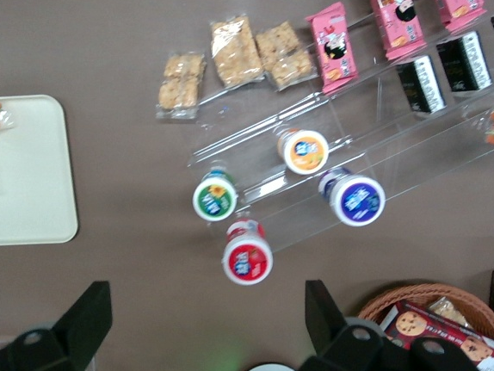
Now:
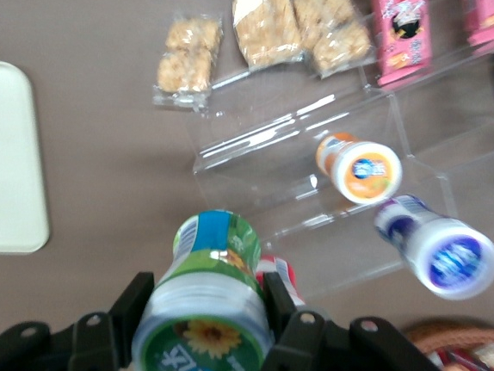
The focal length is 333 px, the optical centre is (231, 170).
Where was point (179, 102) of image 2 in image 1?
[175, 116]
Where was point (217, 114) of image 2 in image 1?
[204, 124]
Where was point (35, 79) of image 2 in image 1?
[66, 106]
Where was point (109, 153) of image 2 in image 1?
[124, 159]
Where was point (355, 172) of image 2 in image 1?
[297, 151]
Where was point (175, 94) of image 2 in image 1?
[172, 110]
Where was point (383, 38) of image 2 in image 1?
[320, 59]
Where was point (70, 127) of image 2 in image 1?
[93, 141]
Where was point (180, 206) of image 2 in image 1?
[180, 198]
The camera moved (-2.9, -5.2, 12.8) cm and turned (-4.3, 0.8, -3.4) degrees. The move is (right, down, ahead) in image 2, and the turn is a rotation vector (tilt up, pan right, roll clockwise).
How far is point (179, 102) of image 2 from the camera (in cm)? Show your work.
In image 1: (175, 116)
Lens distortion: small
Corrected for the turn = (175, 116) rotated by (4.3, -0.8, 3.4) degrees = (173, 86)
Parallax in y = 86 - 102 = -16 px
Pixels from centre = 86 - 170 = -84 px
Depth = (focal length · move down - pixels from centre · move ahead) / parallax = (333 · (-5.2) - (-84) · 12.8) / (-16) = (-1731.6 - (-1075.2)) / (-16) = -656.4 / (-16) = 41.0 cm
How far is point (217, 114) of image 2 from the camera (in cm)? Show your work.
In image 1: (204, 124)
Lens distortion: small
Corrected for the turn = (204, 124) rotated by (4.3, -0.8, 3.4) degrees = (202, 96)
Parallax in y = 96 - 114 = -18 px
Pixels from centre = 96 - 170 = -74 px
Depth = (focal length · move down - pixels from centre · move ahead) / parallax = (333 · (-5.2) - (-74) · 12.8) / (-18) = (-1731.6 - (-947.2)) / (-18) = -784.4 / (-18) = 43.6 cm
